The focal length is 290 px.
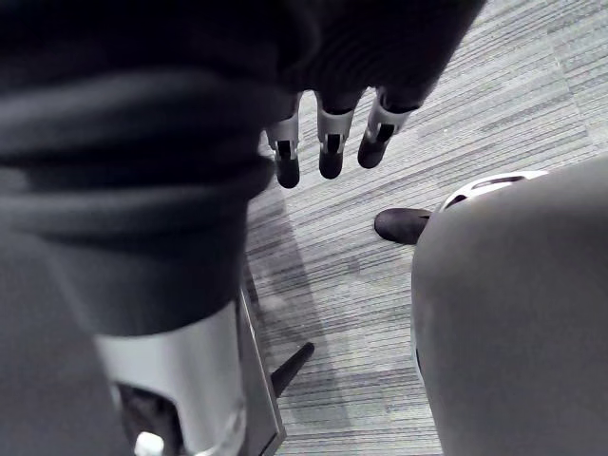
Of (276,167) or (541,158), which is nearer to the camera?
(276,167)

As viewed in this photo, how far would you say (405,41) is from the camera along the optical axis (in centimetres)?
6.4

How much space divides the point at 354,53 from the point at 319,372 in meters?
0.68

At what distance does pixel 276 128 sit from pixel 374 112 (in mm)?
48

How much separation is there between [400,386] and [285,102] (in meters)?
0.64

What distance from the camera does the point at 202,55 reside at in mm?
42

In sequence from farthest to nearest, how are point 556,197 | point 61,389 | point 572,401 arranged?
point 61,389 → point 556,197 → point 572,401

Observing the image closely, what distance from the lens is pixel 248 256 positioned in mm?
722

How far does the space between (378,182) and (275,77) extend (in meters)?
0.57

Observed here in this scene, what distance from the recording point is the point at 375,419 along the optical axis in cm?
59.6

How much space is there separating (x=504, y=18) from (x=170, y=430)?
0.73 meters

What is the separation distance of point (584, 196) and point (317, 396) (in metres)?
0.64

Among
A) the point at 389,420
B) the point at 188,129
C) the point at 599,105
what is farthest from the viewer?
the point at 389,420

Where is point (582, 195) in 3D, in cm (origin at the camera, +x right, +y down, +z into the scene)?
(13.9, -2.1, 13.6)

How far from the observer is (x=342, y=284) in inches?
24.47

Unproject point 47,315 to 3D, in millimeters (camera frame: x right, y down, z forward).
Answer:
(-186, 58, 215)

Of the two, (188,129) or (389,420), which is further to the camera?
(389,420)

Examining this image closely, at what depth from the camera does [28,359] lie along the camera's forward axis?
0.644ft

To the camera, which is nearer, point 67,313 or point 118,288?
point 118,288

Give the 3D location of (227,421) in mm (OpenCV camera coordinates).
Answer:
(-18, 49, 76)

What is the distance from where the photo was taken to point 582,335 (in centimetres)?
12.0

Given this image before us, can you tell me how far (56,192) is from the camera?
0.148ft

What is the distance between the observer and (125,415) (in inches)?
2.87
